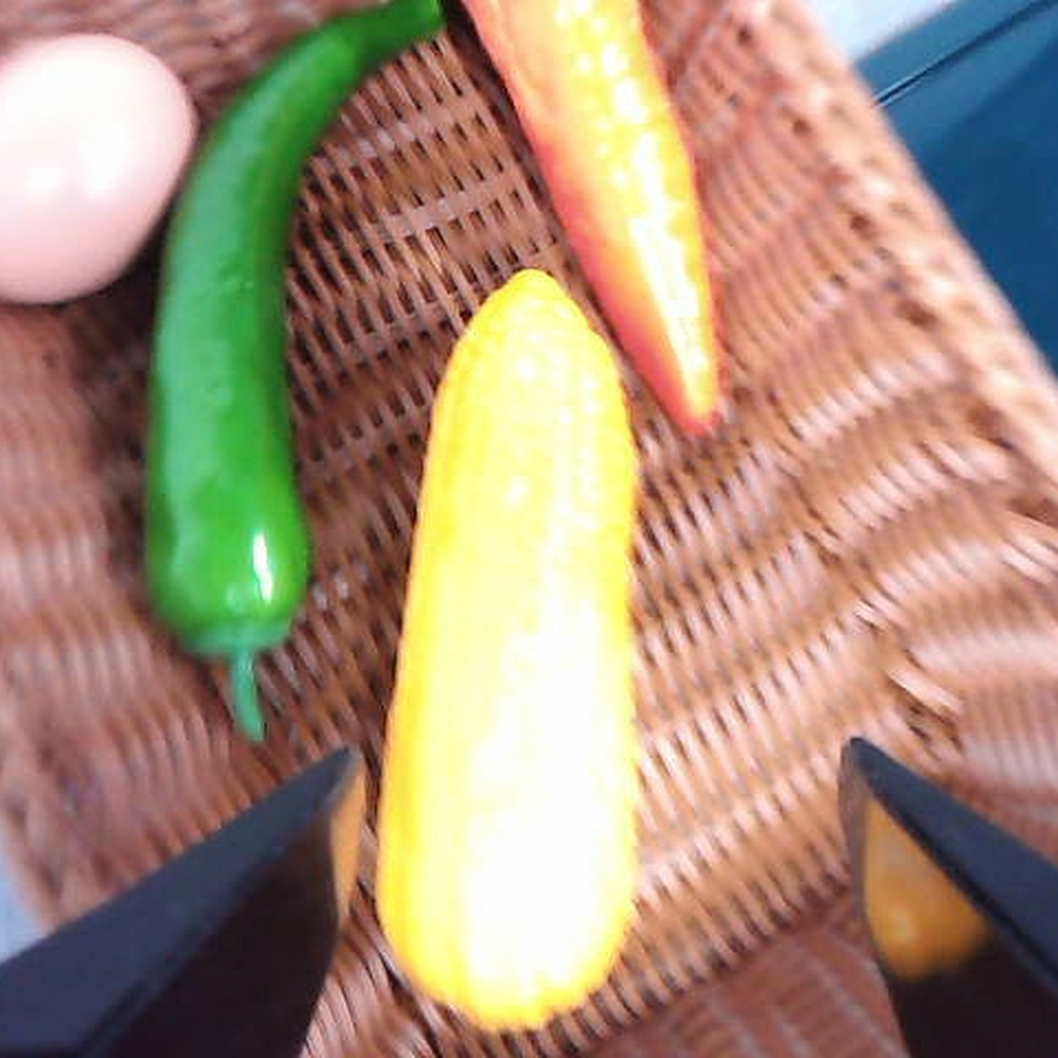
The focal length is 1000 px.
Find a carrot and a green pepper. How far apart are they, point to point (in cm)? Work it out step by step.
Carrot: pixel (611, 179), depth ~ 21.1 cm
Green pepper: pixel (217, 422), depth ~ 20.2 cm
Gap in the image plane ~ 9.5 cm
Depth gap = 21.1 - 20.2 = 0.9 cm
Straight-line distance = sqrt(gap in the image plane**2 + depth gap**2) = sqrt(9.5**2 + 0.9**2) = 9.5 cm
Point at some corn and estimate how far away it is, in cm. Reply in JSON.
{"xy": [512, 664], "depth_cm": 17.9}
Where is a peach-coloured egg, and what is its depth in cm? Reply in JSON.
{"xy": [58, 166], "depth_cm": 20.3}
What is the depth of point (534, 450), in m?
0.189
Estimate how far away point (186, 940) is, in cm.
8.1
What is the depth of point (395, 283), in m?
0.239
